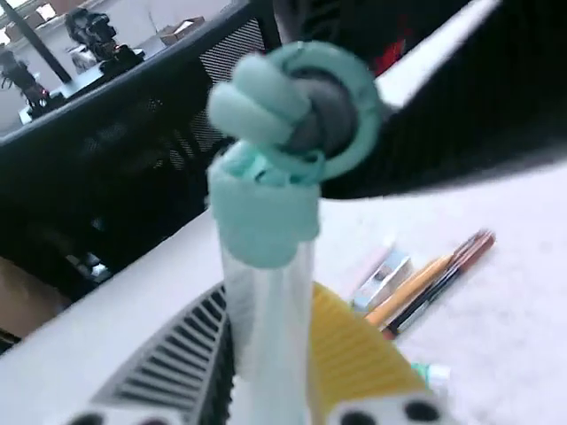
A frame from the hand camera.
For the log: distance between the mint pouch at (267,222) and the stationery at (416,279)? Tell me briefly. Straight line: 10.4 inches.
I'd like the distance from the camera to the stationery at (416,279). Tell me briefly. Roughly 12.5 inches from the viewpoint.
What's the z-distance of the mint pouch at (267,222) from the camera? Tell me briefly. It's about 3.2 inches away.
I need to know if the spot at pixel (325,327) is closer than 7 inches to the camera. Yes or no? Yes
